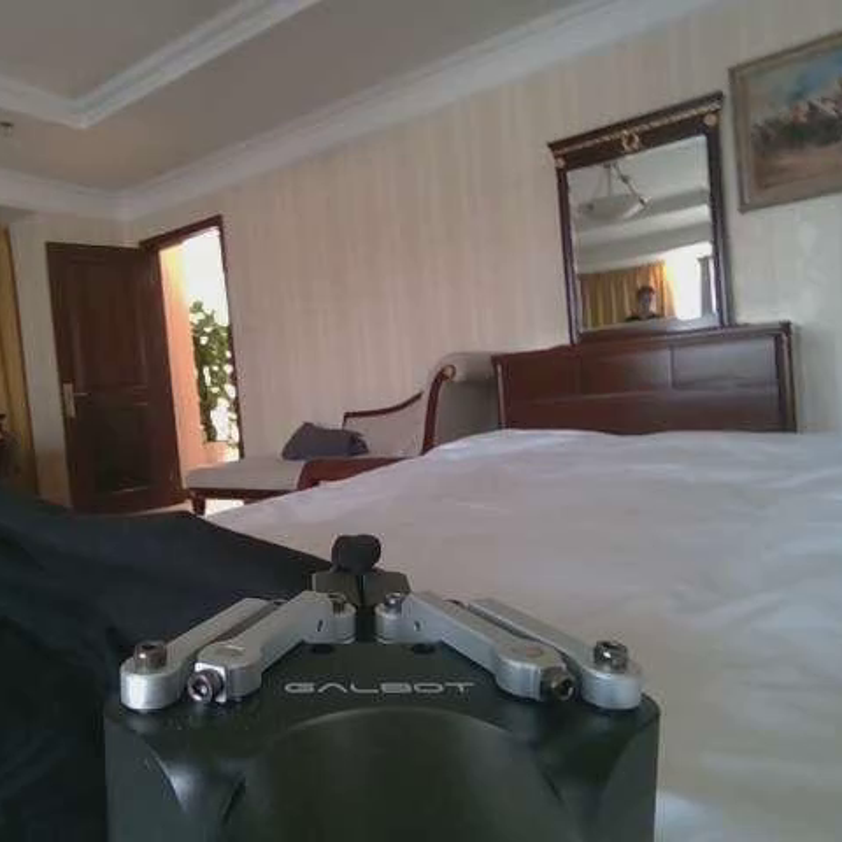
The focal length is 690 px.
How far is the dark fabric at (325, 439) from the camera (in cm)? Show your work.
Physical size ≈ 45.4 cm
Opposite edges: (287, 443), (362, 437)
Size in pixels = sqrt((362 - 287)^2 + (443 - 437)^2) = 75 px
Depth = focal length * physical size / size in pixels = 690 * 45.4 / 75 = 417.7 cm
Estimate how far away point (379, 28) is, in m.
3.255
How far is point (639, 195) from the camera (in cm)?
311.2
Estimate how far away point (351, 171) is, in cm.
411.7
